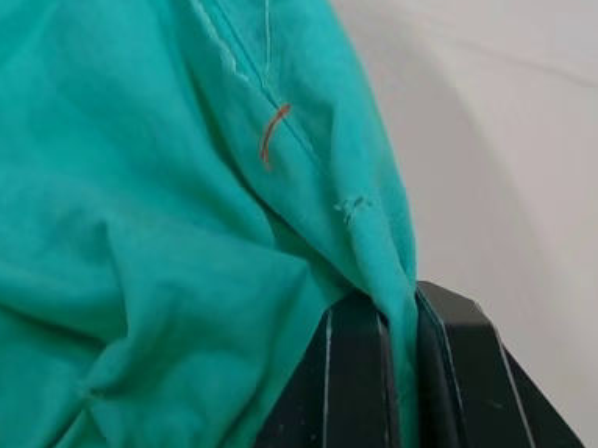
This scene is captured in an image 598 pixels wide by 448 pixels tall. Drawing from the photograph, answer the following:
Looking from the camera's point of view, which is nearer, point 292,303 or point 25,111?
point 292,303

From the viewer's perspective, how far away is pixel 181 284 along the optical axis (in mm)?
99

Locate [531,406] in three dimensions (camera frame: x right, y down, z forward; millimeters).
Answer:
(25, 20, 63)

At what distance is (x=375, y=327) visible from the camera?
0.074 metres

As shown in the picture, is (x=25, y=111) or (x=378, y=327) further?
(x=25, y=111)

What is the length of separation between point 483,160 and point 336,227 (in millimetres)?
87

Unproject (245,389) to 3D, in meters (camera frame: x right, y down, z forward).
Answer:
(-0.008, 0.025, 0.093)

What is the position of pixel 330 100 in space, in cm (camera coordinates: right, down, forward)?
(0.5, -1.9, 9.7)

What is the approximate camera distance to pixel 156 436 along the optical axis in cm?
9.3

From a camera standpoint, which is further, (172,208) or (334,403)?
(172,208)

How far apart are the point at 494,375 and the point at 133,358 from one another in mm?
56

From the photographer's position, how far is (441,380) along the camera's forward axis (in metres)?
0.066

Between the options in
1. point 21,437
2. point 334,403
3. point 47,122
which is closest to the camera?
point 334,403

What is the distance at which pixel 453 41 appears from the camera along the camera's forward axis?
0.653 feet

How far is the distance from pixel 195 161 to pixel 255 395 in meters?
0.045

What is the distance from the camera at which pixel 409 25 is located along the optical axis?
0.205m

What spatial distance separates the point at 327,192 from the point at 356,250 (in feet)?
0.042

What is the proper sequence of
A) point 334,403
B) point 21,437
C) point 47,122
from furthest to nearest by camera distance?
1. point 47,122
2. point 21,437
3. point 334,403

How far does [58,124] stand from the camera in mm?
133

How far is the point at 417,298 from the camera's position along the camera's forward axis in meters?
0.080

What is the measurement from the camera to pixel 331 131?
0.305 ft

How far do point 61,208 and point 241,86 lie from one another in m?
0.040
